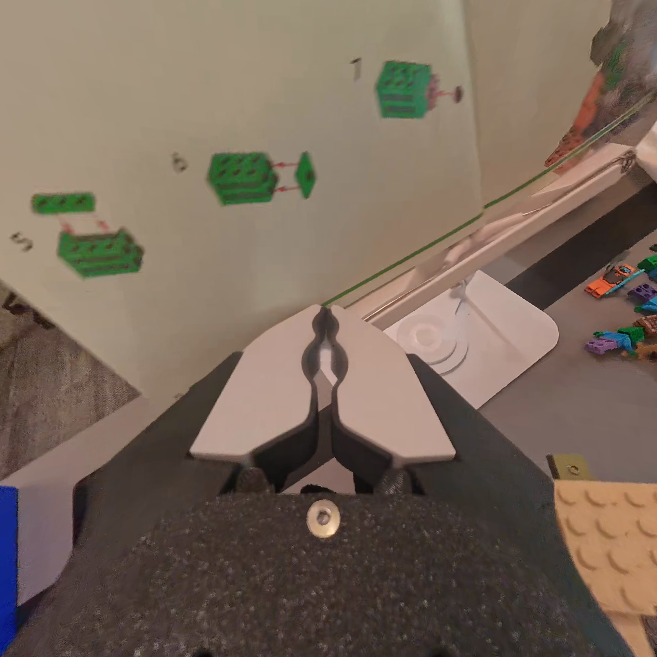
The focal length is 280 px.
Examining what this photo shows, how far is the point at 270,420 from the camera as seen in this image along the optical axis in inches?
2.80

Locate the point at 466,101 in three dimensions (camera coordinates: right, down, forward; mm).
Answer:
(57, -94, 113)

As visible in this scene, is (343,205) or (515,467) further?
(343,205)

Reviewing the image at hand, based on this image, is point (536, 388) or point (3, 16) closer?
point (3, 16)

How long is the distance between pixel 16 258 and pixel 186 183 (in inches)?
2.41

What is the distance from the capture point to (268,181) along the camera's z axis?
0.10m

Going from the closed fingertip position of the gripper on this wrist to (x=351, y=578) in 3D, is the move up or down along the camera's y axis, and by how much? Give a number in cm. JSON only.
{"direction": "down", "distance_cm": 4.8}

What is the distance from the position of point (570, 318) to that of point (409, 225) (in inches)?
10.60

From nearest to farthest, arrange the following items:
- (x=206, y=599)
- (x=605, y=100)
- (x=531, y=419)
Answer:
(x=206, y=599) < (x=605, y=100) < (x=531, y=419)

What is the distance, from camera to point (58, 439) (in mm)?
1220

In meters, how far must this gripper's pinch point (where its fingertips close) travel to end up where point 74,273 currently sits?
0.10

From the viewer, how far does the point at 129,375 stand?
0.388 ft

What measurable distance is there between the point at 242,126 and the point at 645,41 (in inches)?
8.22

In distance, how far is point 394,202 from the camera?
12.1cm

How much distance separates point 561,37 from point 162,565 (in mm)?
217

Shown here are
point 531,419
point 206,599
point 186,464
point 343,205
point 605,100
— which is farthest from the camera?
point 531,419

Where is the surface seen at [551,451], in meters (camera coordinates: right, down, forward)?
(0.193, 0.107, 0.238)

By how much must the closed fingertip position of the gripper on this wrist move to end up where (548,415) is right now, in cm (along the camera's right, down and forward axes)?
(20.2, 8.9, 10.8)

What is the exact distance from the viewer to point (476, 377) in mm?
277

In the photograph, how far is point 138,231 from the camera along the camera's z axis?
9.7 centimetres

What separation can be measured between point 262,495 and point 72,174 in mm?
109

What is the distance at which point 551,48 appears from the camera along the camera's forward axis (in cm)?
11.8

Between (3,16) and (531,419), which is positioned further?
(531,419)

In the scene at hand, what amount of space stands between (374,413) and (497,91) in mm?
145

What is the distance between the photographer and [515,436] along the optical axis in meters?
0.25

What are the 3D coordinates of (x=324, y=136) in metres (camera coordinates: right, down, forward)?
(-0.001, -0.070, 0.101)

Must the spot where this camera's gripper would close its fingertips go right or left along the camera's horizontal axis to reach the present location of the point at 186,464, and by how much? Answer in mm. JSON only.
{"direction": "left", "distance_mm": 30}
